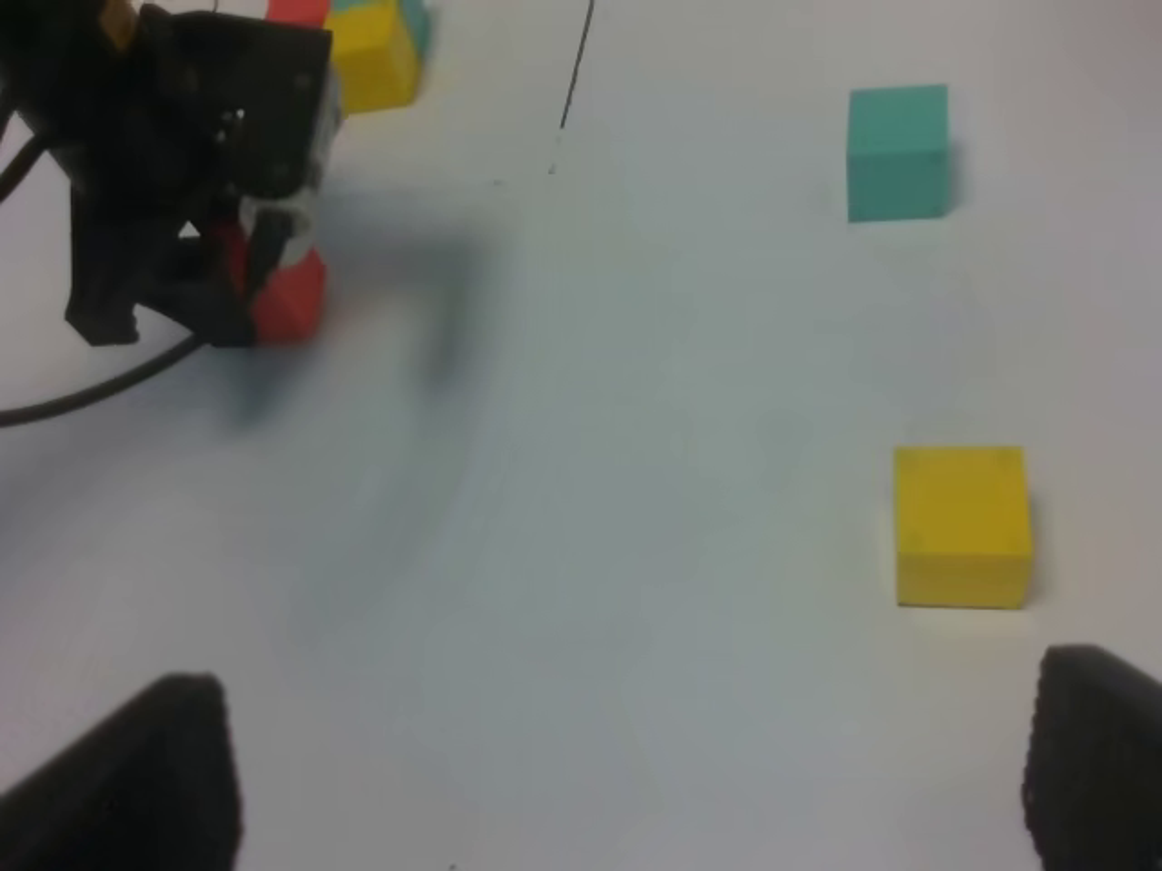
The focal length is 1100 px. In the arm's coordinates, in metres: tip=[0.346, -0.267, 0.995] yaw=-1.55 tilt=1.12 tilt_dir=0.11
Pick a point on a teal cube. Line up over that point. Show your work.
Teal cube: at (897, 155)
Spot straight below the gripper: below the picture
Gap right in the picture ~ 0.100 m
Gap up in the picture ~ 0.310 m
Picture right, in the arm's axes = (cos(yaw), sin(yaw)) = (cos(-1.55), sin(-1.55)) = (0.021, -1.000)
Picture up, in the arm's axes = (-sin(yaw), cos(yaw)) = (1.000, 0.021)
Move = gap right * picture right + gap up * picture up = 0.100 * (0.021, -1.000) + 0.310 * (1.000, 0.021) = (0.312, -0.093) m
New position = tip + move = (0.346, -0.267) + (0.312, -0.093) = (0.658, -0.360) m
Distance to move = sqrt(0.312**2 + (-0.093)**2) = 0.326 m
Lined up before the move (within 0.02 m)? 0.326 >= 0.02, so no
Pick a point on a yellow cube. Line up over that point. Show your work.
Yellow cube: at (963, 527)
Spot straight below the gripper: below the picture
Gap right in the picture ~ 0.088 m
Gap up in the picture ~ 0.142 m
Picture right, in the arm's axes = (cos(yaw), sin(yaw)) = (cos(-1.55), sin(-1.55)) = (0.021, -1.000)
Picture up, in the arm's axes = (-sin(yaw), cos(yaw)) = (1.000, 0.021)
Move = gap right * picture right + gap up * picture up = 0.088 * (0.021, -1.000) + 0.142 * (1.000, 0.021) = (0.144, -0.085) m
New position = tip + move = (0.346, -0.267) + (0.144, -0.085) = (0.490, -0.352) m
Distance to move = sqrt(0.144**2 + (-0.085)**2) = 0.167 m
Lined up before the move (within 0.02 m)? 0.167 >= 0.02, so no
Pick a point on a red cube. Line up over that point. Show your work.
Red cube: at (289, 293)
Spot straight below the gripper: below the picture
Gap right in the picture ~ -0.149 m
Gap up in the picture ~ 0.291 m
Picture right, in the arm's axes = (cos(yaw), sin(yaw)) = (cos(-1.55), sin(-1.55)) = (0.021, -1.000)
Picture up, in the arm's axes = (-sin(yaw), cos(yaw)) = (1.000, 0.021)
Move = gap right * picture right + gap up * picture up = -0.149 * (0.021, -1.000) + 0.291 * (1.000, 0.021) = (0.288, 0.155) m
New position = tip + move = (0.346, -0.267) + (0.288, 0.155) = (0.634, -0.112) m
Distance to move = sqrt(0.288**2 + 0.155**2) = 0.327 m
Lined up before the move (within 0.02 m)? 0.327 >= 0.02, so no
